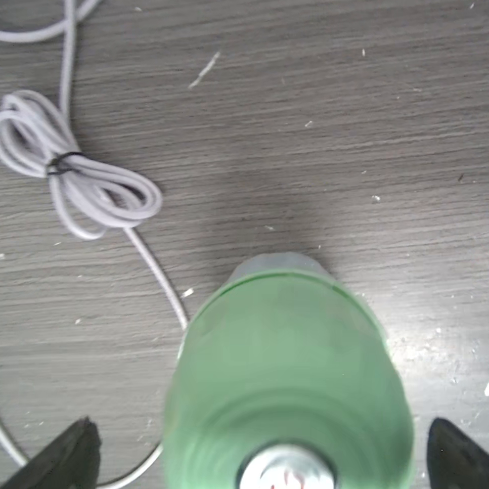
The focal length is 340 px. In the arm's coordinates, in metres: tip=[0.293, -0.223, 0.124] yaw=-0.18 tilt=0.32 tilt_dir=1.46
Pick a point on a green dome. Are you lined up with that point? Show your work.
Green dome: at (284, 403)
Spot straight below the gripper: (254, 441)
Gap right in the image ≈ 0.008 m
Gap up in the image ≈ 0.015 m
Image right, in the arm's axes = (cos(yaw), sin(yaw)) = (cos(-0.18), sin(-0.18)) = (0.984, -0.179)
Image up, in the arm's axes = (-sin(yaw), cos(yaw)) = (0.179, 0.984)
Move = gap right × image right + gap up × image up = 0.008 × (0.984, -0.179) + 0.015 × (0.179, 0.984) = (0.011, 0.013) m
Goal = tip + move = (0.293, -0.223) + (0.011, 0.013) = (0.304, -0.210) m
Length of the move = √(0.011² + 0.013²) = 0.017 m
Lined up (within 0.02 m)? 0.017 < 0.02, so yes
